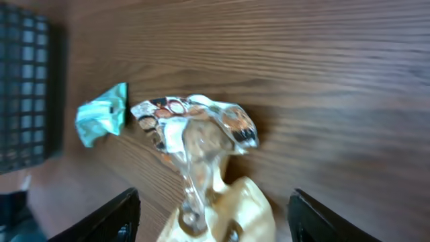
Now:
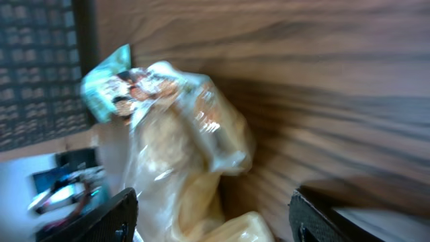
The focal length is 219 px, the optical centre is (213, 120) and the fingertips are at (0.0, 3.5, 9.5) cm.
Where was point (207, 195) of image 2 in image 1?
[223, 168]
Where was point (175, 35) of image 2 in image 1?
[182, 79]
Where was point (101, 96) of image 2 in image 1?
[95, 122]
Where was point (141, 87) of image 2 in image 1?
[168, 109]
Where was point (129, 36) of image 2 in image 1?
[125, 76]
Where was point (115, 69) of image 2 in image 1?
[116, 101]
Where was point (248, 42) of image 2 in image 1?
[238, 86]
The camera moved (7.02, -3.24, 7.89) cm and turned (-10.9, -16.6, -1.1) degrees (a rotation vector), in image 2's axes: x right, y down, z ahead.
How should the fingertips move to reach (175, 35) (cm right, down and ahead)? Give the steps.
Same point in image 1: (182, 79)
Lens distortion: small
Corrected for the turn = (182, 79) rotated by (10.9, 16.6, 1.1) degrees = (247, 33)
Shift in x = 247 - 175 = 72 px
Pixels from centre = 247 - 213 = 34 px
Depth = (focal length × move right - pixels from centre × move ahead) / shift = (219 × 7.02 - 34 × 7.89) / 72 = (1537.38 - 268.26) / 72 = 1269.12 / 72 = 17.6 cm
Right of the camera = (x - centre x) × depth / focal length = (175 - 213) × 17.6 / 219 = -3.1 cm
Down from the camera = (y - centre y) × depth / focal length = (35 - 120) × 17.6 / 219 = -6.8 cm
Offset = (right, down, depth) - fingertips = (-3.1, -6.8, 17.6) - (0.0, 3.5, 9.5) = (-3.1, -10.3, 8.1) cm
Would the fingertips close on that exact spot? no
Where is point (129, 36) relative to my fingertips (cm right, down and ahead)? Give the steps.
Same point in image 1: (125, 76)
Lens distortion: small
Corrected for the turn = (125, 76) rotated by (10.9, 16.6, 1.1) degrees = (191, 34)
Shift in x = 191 - 129 = 62 px
Pixels from centre = 191 - 213 = -22 px
Depth = (focal length × move right - pixels from centre × move ahead) / shift = (219 × 7.02 - (-22) × 7.89) / 62 = (1537.38 - (-173.58)) / 62 = 1710.96 / 62 = 27.6 cm
Right of the camera = (x - centre x) × depth / focal length = (129 - 213) × 27.6 / 219 = -10.6 cm
Down from the camera = (y - centre y) × depth / focal length = (36 - 120) × 27.6 / 219 = -10.6 cm
Offset = (right, down, depth) - fingertips = (-10.6, -10.6, 27.6) - (0.0, 3.5, 9.5) = (-10.6, -14.1, 18.1) cm
Would the fingertips close on that exact spot? no
